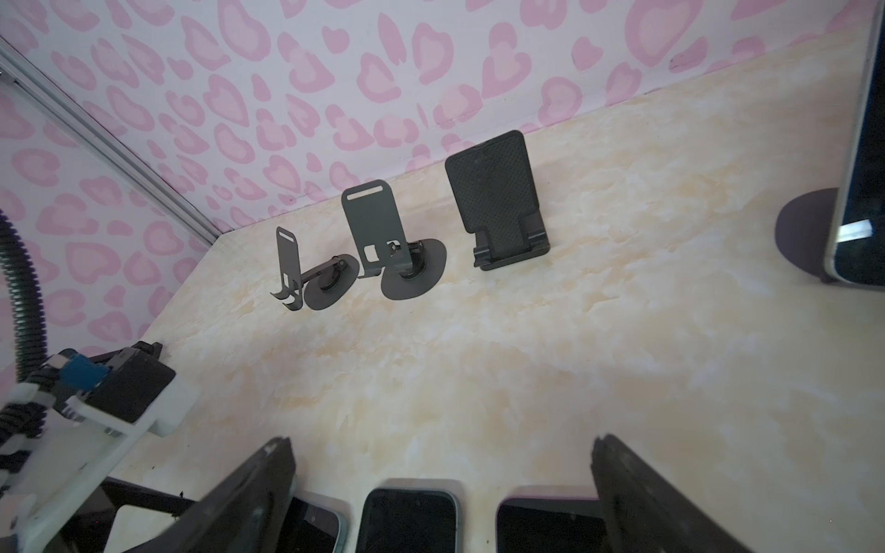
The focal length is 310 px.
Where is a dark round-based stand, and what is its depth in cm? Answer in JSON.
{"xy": [401, 286], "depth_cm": 34.7}
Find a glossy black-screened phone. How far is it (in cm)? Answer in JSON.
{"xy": [536, 525], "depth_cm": 17.1}
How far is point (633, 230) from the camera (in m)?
0.27
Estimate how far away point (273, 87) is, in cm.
47.7
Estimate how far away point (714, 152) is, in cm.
28.3
